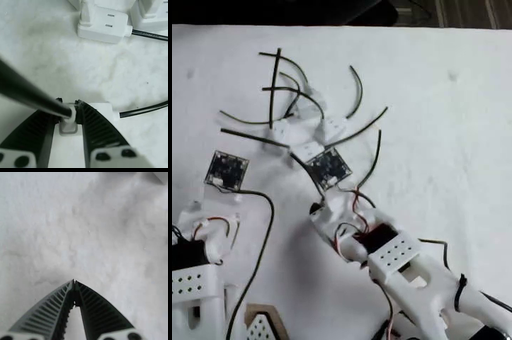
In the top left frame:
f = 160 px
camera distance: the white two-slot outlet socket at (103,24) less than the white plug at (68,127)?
no
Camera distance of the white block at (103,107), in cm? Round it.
approx. 14 cm
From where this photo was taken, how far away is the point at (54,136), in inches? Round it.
approx. 6 in
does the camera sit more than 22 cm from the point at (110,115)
no
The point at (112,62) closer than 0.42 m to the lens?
yes
